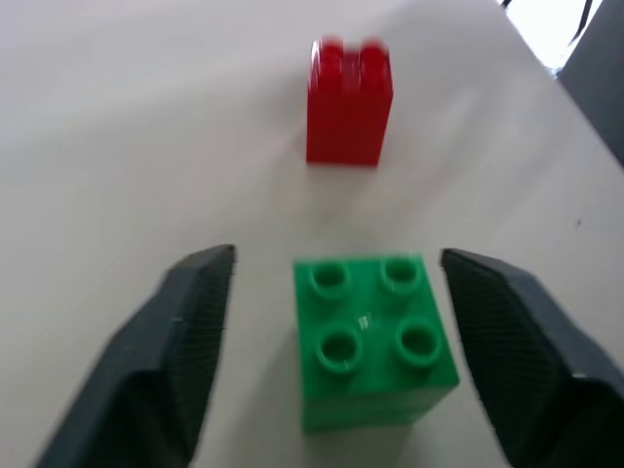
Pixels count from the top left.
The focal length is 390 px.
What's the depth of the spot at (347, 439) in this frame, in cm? around 9.7 cm
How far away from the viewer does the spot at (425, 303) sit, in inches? around 3.4 in
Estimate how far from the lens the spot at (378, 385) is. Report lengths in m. around 0.077 m
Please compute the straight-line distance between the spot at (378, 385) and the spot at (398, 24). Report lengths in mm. around 227 mm
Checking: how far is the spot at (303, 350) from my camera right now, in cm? around 8.2 cm
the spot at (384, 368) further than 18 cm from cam no
